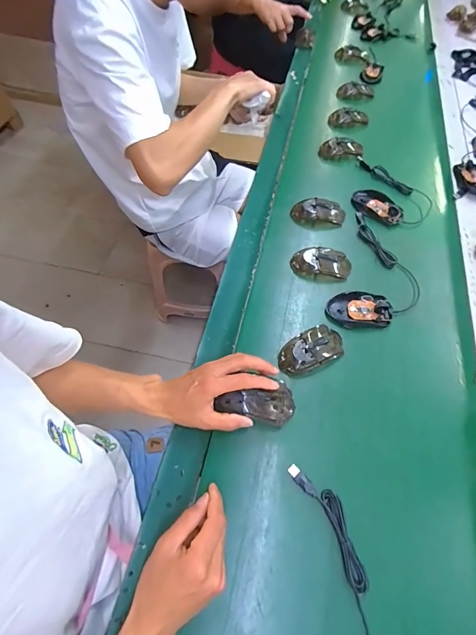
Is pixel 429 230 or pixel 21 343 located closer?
pixel 21 343

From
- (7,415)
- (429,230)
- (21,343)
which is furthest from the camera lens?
(429,230)

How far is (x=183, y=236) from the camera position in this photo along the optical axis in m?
0.980

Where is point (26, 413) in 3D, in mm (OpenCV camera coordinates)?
(-180, 81, 326)

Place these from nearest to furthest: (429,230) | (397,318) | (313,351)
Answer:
(313,351)
(397,318)
(429,230)

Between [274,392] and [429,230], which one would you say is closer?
[274,392]

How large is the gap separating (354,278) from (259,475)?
0.372 metres

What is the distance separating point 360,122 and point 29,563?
1.028m

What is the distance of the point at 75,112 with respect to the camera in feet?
2.419

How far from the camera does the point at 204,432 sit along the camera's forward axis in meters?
0.510

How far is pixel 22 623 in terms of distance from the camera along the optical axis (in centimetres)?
30.0

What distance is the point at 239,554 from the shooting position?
1.464 feet

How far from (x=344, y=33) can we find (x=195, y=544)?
1.493 m

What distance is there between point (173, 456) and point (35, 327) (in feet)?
0.806

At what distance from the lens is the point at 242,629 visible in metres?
0.414

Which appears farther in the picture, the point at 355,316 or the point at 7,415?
the point at 355,316

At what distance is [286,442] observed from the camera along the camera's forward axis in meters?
0.501

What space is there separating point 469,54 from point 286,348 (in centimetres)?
130.9

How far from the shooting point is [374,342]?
1.881 feet

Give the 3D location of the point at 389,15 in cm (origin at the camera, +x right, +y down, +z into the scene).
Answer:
(60.2, -119.1, 123.3)

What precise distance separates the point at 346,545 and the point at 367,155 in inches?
32.44

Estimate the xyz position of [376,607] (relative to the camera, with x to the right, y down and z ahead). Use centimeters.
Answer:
(17.4, 35.3, 44.1)

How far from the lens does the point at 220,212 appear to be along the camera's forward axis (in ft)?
3.284
